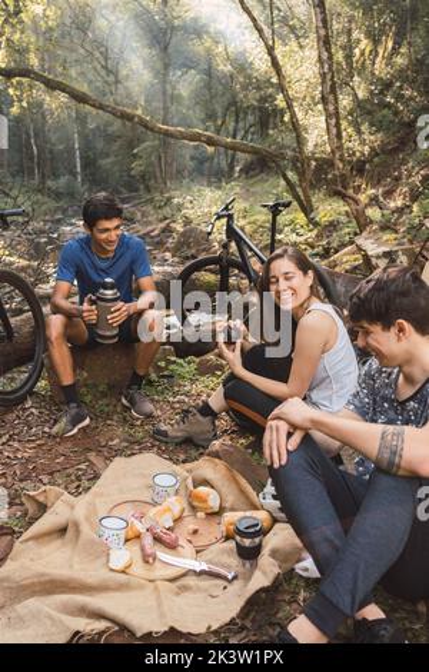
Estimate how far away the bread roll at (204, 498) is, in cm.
312.9
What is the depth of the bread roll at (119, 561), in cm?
264.3
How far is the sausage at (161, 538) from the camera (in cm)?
284.2
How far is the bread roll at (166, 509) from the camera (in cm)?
302.9
